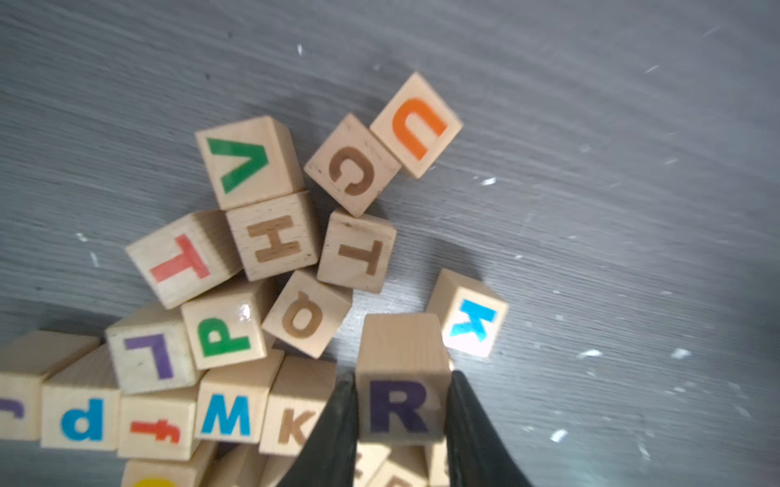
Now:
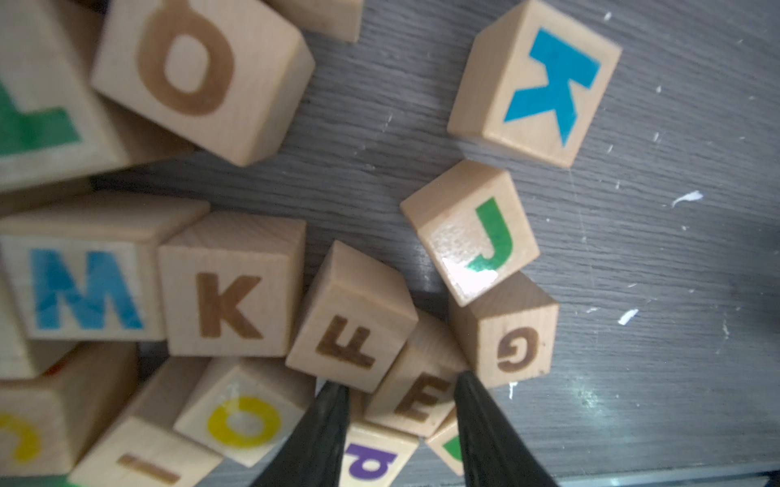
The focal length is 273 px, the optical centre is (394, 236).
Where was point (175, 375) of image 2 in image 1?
[247, 460]
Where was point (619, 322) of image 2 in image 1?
[552, 439]
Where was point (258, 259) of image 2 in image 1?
[316, 402]
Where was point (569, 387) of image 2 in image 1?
out of view
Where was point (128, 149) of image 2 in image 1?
[267, 350]
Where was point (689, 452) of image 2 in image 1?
out of view
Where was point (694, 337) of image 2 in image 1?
[617, 455]
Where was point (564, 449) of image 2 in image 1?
out of view
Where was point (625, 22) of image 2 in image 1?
[529, 259]
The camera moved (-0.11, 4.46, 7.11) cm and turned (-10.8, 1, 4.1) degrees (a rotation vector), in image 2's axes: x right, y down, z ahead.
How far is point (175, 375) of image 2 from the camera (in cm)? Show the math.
Same point in image 1: (247, 460)
Lens distortion: small, but non-square pixels can throw off triangulation
Depth ≈ 9.0 cm
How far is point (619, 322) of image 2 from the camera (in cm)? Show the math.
Same point in image 1: (552, 439)
Lens distortion: small, but non-square pixels can throw off triangulation
Depth ≈ 13.9 cm
